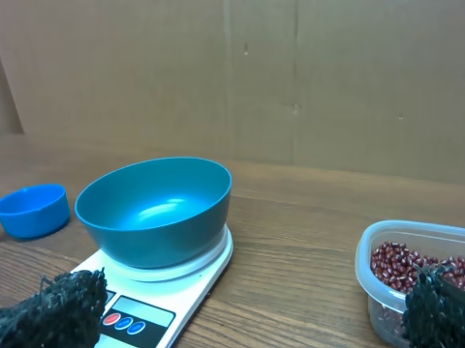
Question: Robot, how far are your fingertips from the bowl @ (155,209), in centimetres? Round it.
Answer: 36 centimetres.

